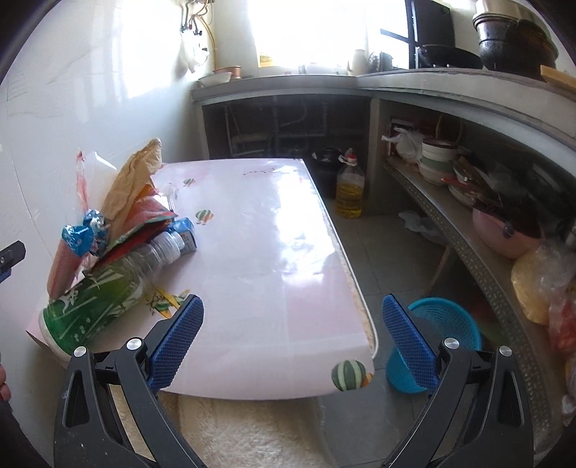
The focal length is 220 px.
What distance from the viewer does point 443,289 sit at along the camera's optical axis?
0.722 metres

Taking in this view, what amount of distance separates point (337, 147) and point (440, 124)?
75.6cm

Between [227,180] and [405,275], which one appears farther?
[405,275]

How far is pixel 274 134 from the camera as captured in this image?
145.1 centimetres

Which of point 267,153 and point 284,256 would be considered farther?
point 267,153

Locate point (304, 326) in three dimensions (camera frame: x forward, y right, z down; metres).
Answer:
(0.198, 0.010, 0.084)

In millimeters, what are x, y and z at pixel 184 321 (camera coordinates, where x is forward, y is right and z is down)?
(85, -49, 38)

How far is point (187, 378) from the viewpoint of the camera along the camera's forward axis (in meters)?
0.150

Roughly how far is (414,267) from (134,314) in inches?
38.16

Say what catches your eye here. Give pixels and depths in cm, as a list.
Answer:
- blue basket (443, 324): 48.8 cm
- table (274, 252): 28.9 cm

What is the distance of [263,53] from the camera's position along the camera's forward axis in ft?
4.093

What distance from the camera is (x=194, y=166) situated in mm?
624

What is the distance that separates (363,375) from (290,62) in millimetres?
1838

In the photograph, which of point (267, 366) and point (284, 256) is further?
point (284, 256)

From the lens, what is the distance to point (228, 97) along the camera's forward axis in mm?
1024

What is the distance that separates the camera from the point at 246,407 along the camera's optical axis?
5.74 inches

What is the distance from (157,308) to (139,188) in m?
0.144

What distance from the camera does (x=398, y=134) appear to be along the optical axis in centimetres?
86.7
